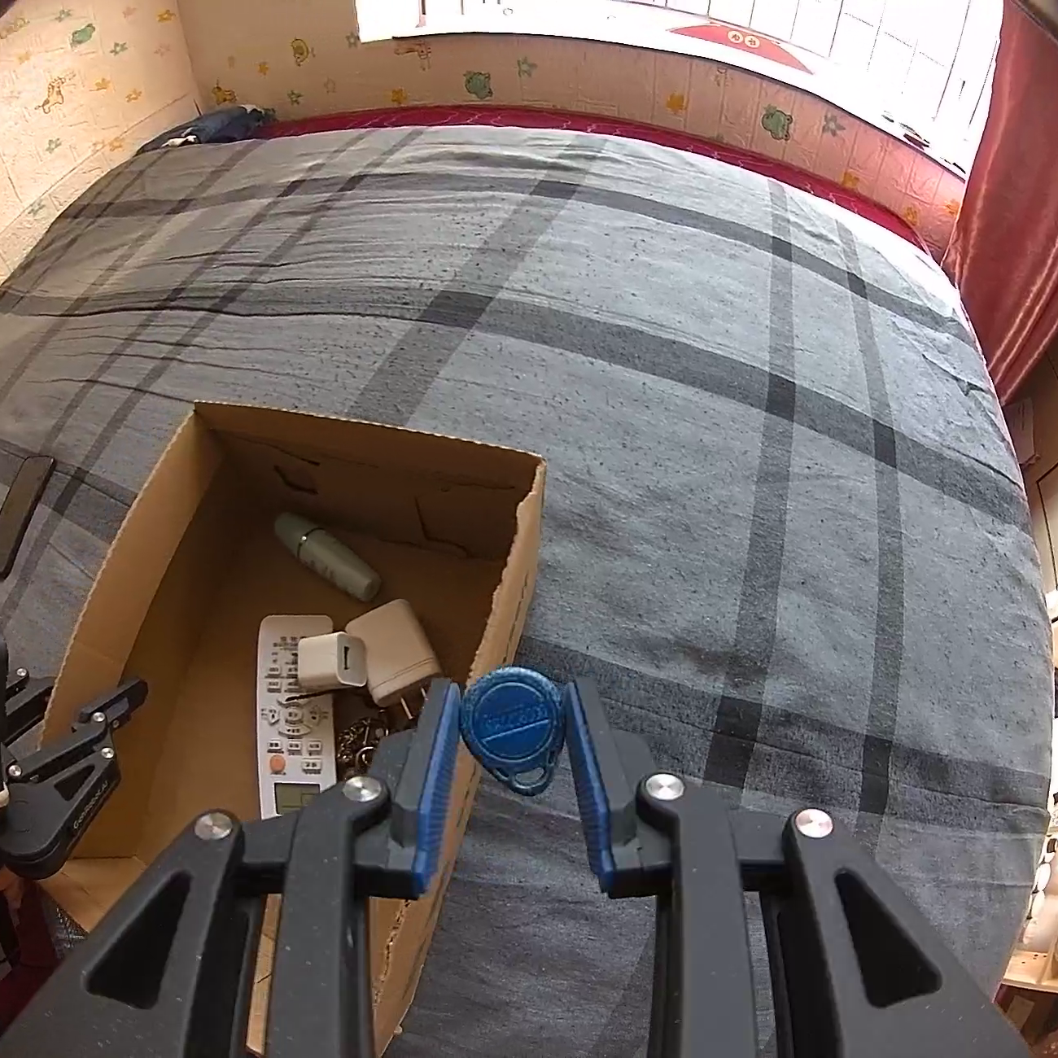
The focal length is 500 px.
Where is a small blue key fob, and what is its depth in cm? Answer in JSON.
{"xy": [510, 721], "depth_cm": 12.0}
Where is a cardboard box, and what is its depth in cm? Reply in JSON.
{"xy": [442, 516], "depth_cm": 29.0}
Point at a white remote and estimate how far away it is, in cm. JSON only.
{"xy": [293, 725], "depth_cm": 25.9}
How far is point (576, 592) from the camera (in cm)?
31.5
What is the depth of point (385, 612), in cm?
28.1
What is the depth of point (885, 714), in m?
0.268
